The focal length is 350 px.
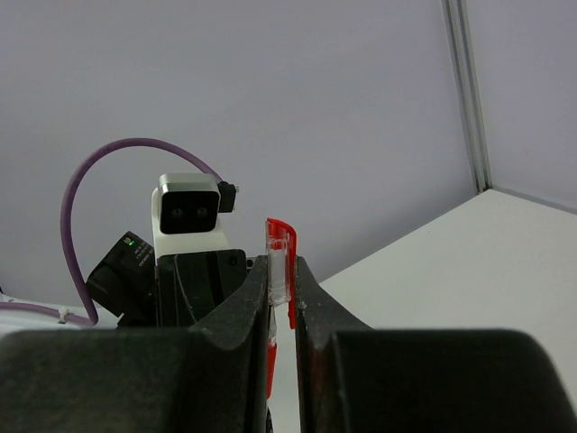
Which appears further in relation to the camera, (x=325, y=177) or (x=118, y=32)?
(x=325, y=177)

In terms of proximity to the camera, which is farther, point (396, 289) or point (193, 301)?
point (396, 289)

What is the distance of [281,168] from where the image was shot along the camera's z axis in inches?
27.82

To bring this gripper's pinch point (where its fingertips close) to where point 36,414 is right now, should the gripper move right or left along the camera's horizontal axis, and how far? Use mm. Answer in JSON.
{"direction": "left", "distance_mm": 20}

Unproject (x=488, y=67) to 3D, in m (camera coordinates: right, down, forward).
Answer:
(0.403, -0.301, 0.699)

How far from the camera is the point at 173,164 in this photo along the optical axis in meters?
0.64

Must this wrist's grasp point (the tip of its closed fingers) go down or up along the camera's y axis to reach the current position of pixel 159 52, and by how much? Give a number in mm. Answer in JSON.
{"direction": "up", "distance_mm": 292}

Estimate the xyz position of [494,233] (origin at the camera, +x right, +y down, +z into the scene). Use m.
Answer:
(0.402, 0.031, 0.677)

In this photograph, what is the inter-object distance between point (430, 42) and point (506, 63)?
0.15 meters

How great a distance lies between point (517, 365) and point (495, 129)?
2.840 ft

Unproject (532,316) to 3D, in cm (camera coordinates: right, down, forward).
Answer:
(35.0, 14.1, 49.7)

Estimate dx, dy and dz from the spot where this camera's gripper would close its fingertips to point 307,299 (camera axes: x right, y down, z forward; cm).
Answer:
(0.8, 0.2, -5.2)

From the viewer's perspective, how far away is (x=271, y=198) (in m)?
0.72

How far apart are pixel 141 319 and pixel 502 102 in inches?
30.06

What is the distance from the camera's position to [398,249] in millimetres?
749

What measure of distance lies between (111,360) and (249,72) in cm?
65.7

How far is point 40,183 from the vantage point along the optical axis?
0.59 m

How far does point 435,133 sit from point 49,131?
0.75 metres

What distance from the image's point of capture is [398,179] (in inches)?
31.34

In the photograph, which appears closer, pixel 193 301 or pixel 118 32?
pixel 193 301

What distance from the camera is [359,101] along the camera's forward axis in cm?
70.8

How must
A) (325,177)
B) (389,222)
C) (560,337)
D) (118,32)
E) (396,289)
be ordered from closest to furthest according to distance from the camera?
(560,337)
(118,32)
(396,289)
(325,177)
(389,222)

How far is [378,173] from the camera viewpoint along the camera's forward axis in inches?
30.57

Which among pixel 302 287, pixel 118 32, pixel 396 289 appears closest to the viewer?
pixel 302 287

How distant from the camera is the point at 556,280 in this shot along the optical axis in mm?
533

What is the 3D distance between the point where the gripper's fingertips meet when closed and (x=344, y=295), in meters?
0.56

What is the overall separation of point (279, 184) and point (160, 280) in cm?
49.3
